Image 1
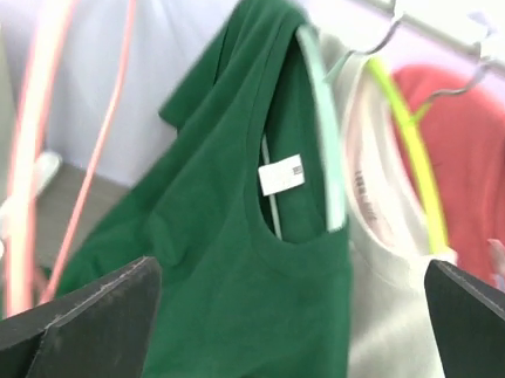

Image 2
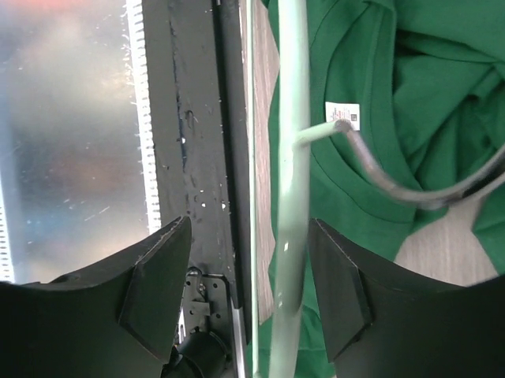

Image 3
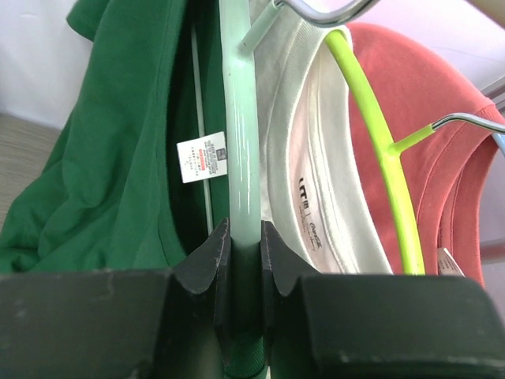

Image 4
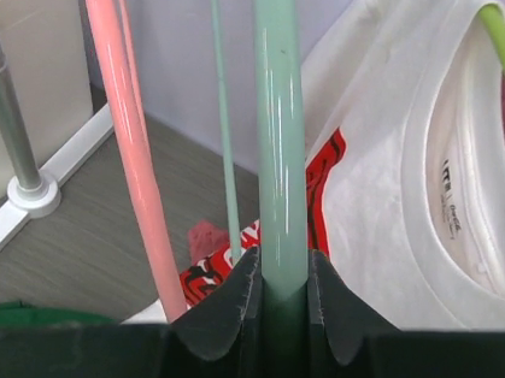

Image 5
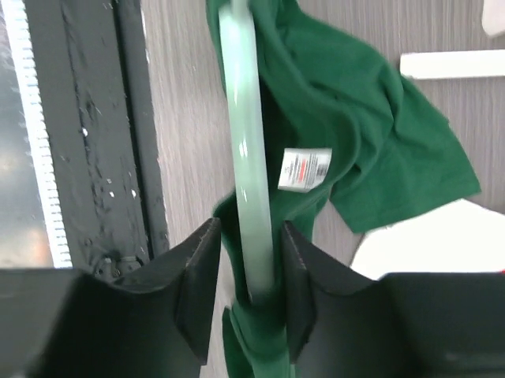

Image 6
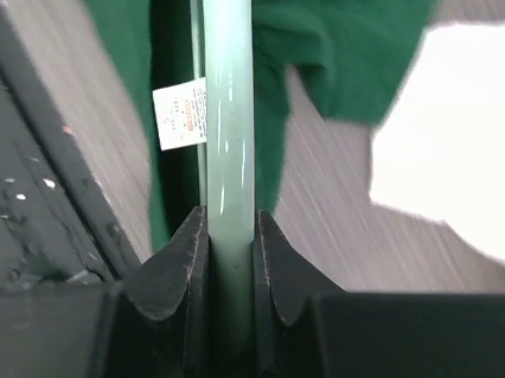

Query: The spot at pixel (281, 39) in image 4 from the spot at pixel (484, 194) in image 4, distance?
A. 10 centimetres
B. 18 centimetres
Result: B. 18 centimetres
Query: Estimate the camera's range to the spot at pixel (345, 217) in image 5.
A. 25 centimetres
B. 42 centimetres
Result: B. 42 centimetres
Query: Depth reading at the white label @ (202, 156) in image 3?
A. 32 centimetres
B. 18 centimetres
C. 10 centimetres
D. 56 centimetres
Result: B. 18 centimetres
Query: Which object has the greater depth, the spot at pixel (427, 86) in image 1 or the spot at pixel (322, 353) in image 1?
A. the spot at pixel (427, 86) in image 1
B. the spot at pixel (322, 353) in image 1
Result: A. the spot at pixel (427, 86) in image 1
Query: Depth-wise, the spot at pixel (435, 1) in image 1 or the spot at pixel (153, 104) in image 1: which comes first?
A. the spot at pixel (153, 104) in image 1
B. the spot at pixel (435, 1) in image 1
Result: B. the spot at pixel (435, 1) in image 1
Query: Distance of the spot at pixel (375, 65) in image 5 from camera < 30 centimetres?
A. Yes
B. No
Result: B. No
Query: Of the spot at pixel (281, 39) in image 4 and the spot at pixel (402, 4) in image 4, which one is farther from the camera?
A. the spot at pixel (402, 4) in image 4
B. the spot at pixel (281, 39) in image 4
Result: A. the spot at pixel (402, 4) in image 4
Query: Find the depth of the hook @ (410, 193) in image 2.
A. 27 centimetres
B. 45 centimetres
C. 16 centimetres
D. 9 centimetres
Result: A. 27 centimetres
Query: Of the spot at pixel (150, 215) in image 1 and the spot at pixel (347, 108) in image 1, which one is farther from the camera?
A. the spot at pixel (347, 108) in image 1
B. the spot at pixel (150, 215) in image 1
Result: B. the spot at pixel (150, 215) in image 1
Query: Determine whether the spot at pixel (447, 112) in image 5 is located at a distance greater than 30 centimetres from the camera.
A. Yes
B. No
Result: A. Yes
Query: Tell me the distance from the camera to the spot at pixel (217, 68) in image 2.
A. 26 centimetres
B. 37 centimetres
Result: B. 37 centimetres
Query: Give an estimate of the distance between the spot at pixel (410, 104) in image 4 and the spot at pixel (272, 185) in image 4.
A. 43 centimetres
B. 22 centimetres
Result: B. 22 centimetres
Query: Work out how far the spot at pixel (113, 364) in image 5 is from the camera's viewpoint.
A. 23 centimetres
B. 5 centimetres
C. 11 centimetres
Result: B. 5 centimetres
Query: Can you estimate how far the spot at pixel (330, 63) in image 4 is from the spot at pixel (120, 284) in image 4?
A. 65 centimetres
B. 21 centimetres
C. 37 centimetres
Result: C. 37 centimetres
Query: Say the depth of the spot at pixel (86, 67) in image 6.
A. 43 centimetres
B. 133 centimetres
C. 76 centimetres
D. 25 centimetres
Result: A. 43 centimetres
